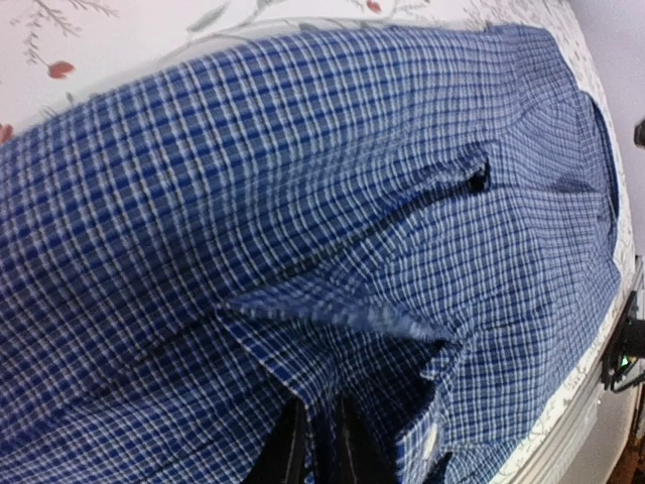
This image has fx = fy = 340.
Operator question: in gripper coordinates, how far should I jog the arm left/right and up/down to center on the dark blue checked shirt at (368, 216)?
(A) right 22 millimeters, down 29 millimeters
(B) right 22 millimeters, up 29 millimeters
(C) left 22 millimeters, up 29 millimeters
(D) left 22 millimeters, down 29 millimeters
(B)
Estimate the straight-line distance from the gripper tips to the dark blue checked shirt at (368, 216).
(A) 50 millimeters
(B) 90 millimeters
(B)
